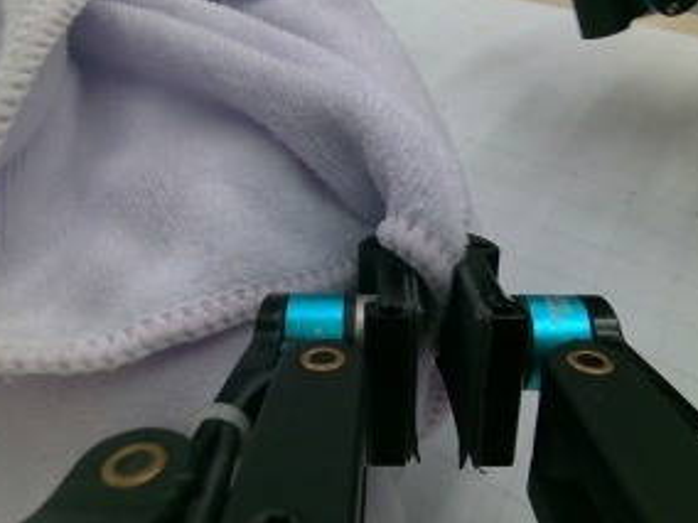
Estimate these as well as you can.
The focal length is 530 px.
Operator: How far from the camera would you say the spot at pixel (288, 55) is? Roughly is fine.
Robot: The distance between the camera and the spot at pixel (288, 55) comes out to 11 cm.
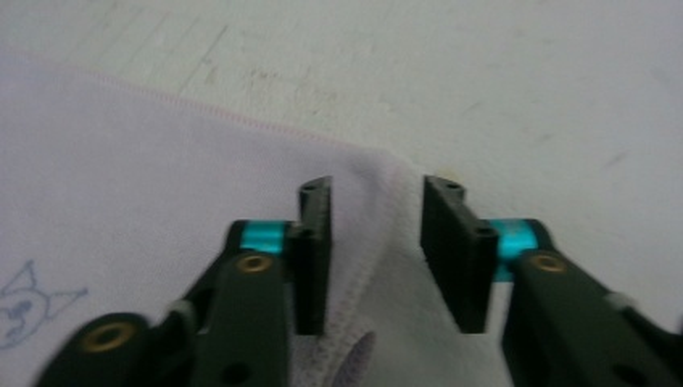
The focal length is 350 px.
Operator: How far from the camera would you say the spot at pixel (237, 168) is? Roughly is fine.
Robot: The distance between the camera and the spot at pixel (237, 168) comes out to 14 cm.
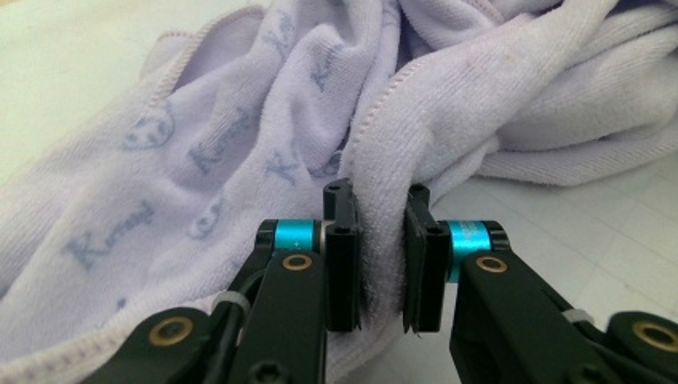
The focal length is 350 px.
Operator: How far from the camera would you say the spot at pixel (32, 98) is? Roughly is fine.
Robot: The distance between the camera and the spot at pixel (32, 98) comes out to 19 cm.
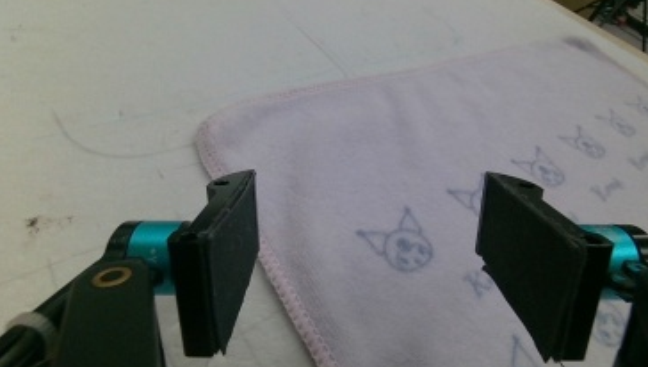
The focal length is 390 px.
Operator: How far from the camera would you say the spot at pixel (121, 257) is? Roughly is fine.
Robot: The distance between the camera and the spot at pixel (121, 257) comes out to 7 cm.
